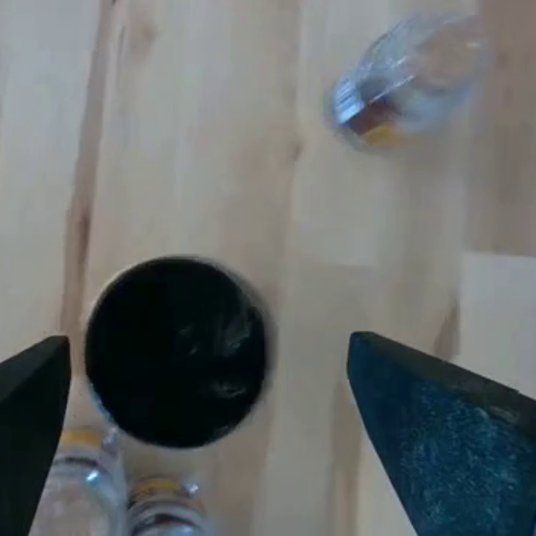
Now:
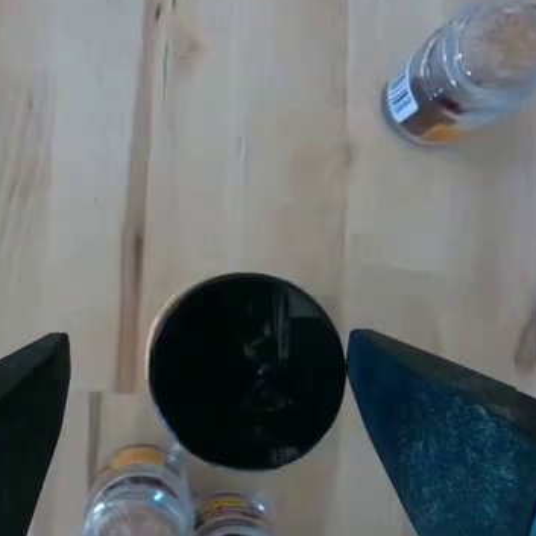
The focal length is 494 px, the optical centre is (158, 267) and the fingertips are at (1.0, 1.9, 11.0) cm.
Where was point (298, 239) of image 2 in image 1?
[242, 229]
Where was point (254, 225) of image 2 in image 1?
[200, 213]
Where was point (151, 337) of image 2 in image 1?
[89, 317]
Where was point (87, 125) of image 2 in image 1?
[38, 104]
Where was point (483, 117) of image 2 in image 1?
[419, 122]
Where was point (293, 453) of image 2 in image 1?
[224, 429]
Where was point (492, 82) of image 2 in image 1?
[429, 89]
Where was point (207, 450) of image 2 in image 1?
[143, 431]
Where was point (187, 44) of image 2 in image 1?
[143, 30]
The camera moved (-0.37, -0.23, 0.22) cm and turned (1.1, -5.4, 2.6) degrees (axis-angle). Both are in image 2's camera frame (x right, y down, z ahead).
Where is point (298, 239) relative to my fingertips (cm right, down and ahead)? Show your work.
In image 1: (242, 229)
Lens distortion: small
With the camera's turn undone = (242, 229) rotated by (-1.1, 5.4, -2.6) degrees = (289, 233)
Shift in x = 289 - 298 = -9 px, too small to triangulate
Depth by eye: about 21.9 cm
Right of the camera = (x - centre x) * depth / focal length = (298 - 158) * 21.9 / 494 = 6.2 cm
Down from the camera = (y - centre y) * depth / focal length = (239 - 267) * 21.9 / 494 = -1.2 cm
Offset = (right, down, depth) - fingertips = (6.2, -1.2, 21.9) - (1.0, 1.9, 11.0) = (5.2, -3.1, 10.9) cm
If I closed now, would that point be between the fingertips? no
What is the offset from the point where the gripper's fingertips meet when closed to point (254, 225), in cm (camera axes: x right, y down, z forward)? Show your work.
In image 1: (200, 213)
Lens distortion: small
With the camera's turn undone = (200, 213) rotated by (-1.1, 5.4, -2.6) degrees = (245, 219)
Shift in x = 245 - 254 = -9 px, too small to triangulate
Depth by eye: about 22.0 cm
Right of the camera = (x - centre x) * depth / focal length = (254 - 158) * 22.0 / 494 = 4.3 cm
Down from the camera = (y - centre y) * depth / focal length = (225 - 267) * 22.0 / 494 = -1.9 cm
Offset = (right, down, depth) - fingertips = (4.3, -1.9, 22.0) - (1.0, 1.9, 11.0) = (3.3, -3.8, 11.0) cm
If I closed now, would that point be between the fingertips? no
